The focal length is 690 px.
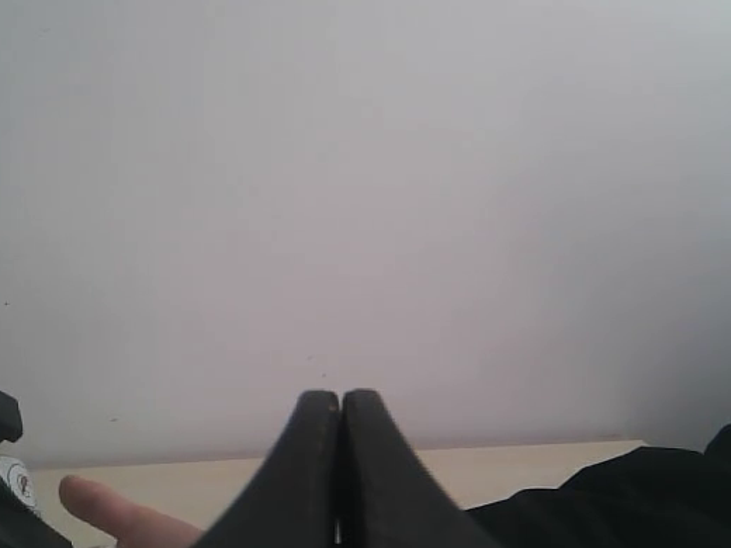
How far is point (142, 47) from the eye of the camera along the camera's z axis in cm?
55.6

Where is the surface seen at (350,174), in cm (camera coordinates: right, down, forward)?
(-1.3, -9.1, 62.9)

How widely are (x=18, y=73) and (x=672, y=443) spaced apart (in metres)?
0.772

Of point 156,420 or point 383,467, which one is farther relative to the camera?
point 156,420

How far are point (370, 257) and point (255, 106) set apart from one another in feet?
0.588

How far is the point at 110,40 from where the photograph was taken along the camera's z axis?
550 millimetres

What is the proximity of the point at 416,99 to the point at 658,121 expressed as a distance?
0.237 meters

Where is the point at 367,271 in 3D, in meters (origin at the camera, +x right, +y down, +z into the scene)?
(0.002, -0.002, 0.668)

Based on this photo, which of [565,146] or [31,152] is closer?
[31,152]

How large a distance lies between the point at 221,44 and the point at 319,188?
0.495 ft

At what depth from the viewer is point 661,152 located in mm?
679

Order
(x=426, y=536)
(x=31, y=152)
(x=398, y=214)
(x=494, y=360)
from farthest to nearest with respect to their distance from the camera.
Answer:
1. (x=494, y=360)
2. (x=398, y=214)
3. (x=31, y=152)
4. (x=426, y=536)

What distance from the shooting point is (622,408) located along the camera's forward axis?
787mm

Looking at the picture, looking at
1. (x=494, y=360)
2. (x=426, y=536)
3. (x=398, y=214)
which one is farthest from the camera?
(x=494, y=360)

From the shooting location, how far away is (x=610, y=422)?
2.595 feet

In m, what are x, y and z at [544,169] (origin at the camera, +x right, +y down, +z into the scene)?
(0.170, -0.100, 0.663)

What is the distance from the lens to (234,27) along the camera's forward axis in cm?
56.3

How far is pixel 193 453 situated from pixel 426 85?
0.426m

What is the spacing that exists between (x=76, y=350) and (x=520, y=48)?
0.491 meters

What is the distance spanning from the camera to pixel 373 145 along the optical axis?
622 millimetres

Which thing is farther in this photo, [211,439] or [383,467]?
[211,439]

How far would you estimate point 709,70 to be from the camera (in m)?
0.658

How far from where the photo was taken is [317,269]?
2.156 ft
